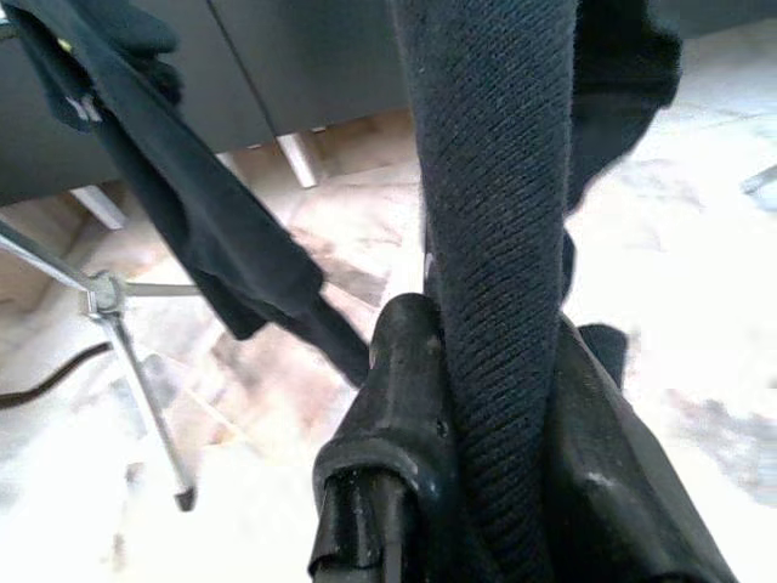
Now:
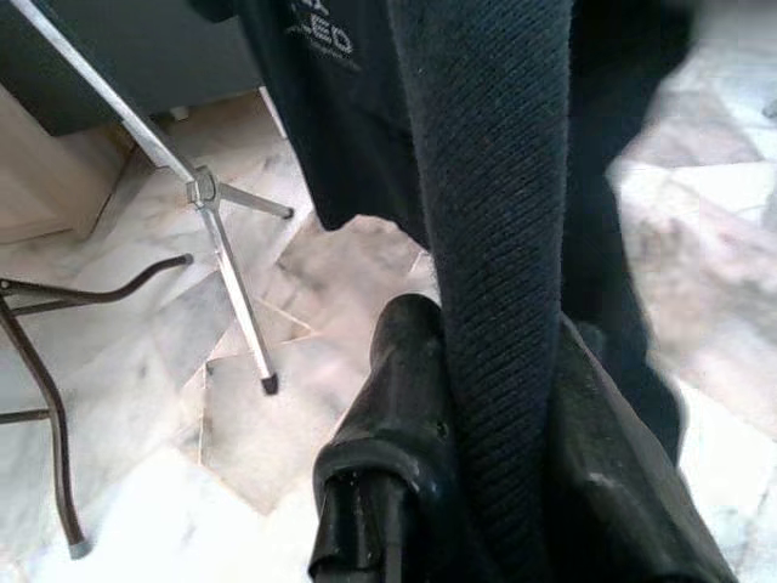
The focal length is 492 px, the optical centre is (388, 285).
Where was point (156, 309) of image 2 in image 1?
[85, 396]
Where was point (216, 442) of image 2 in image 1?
[124, 567]
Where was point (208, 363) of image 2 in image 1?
[130, 468]
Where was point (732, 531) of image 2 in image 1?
out of view
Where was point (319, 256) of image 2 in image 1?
[255, 344]
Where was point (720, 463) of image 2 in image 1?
out of view
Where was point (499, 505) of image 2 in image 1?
on the gripper
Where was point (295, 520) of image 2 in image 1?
out of view
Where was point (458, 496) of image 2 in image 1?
on the gripper
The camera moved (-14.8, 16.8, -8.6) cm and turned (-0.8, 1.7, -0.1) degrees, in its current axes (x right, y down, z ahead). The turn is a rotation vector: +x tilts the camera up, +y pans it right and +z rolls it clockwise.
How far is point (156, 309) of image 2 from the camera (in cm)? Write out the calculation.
Same point in image 1: (85, 396)
Lens distortion: small
With the camera's turn undone = (85, 396) rotated by (0.8, -1.7, 0.1) degrees = (65, 390)
Disparity in x = 65 − 156 = -91 px
Pixels from centre = 65 − 388 = -323 px
Depth = (focal length × move right − pixels from centre × move ahead) / disparity = (492 × (-14.8) − (-323) × (-8.6)) / (-91) = (-7281.6 − 2777.8) / (-91) = -10059.4 / (-91) = 110.5 cm
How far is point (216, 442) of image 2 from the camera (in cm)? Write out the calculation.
Same point in image 1: (124, 567)
Lens distortion: small
With the camera's turn undone = (124, 567) rotated by (0.8, -1.7, 0.1) degrees = (107, 562)
Disparity in y = 562 − 442 = 120 px
Pixels from centre = 562 − 285 = 277 px
Depth = (focal length × move down − pixels from centre × move ahead) / disparity = (492 × 16.8 − 277 × (-8.6)) / 120 = (8265.6 − (-2382.2)) / 120 = 10647.8 / 120 = 88.7 cm
